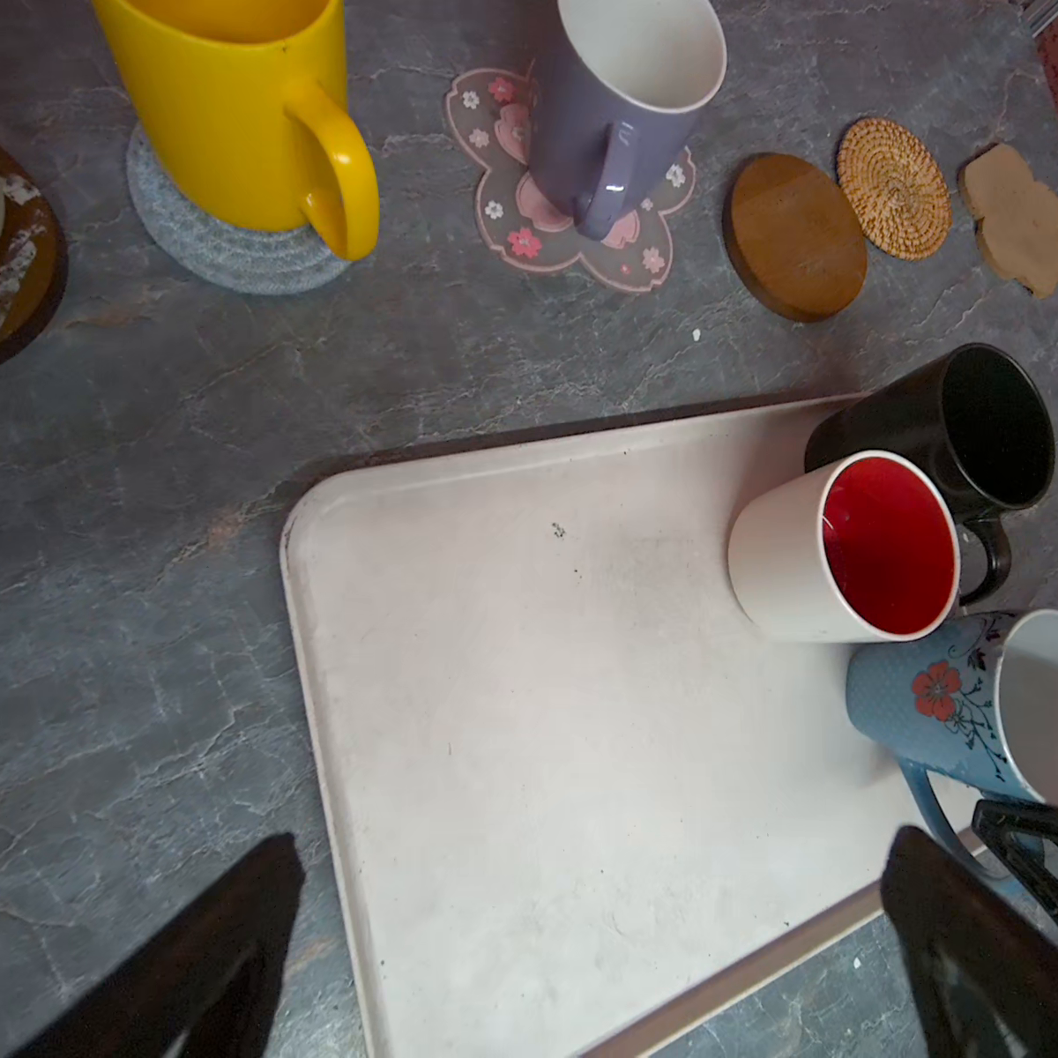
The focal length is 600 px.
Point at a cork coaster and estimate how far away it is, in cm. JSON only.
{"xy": [890, 174], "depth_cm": 44.8}
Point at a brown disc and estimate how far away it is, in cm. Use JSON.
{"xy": [789, 222], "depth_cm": 39.5}
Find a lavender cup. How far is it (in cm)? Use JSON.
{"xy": [630, 63], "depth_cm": 33.1}
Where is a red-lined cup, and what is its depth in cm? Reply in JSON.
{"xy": [807, 526], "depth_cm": 27.5}
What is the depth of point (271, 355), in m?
0.280
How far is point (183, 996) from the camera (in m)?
0.069
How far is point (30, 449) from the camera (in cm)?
24.1
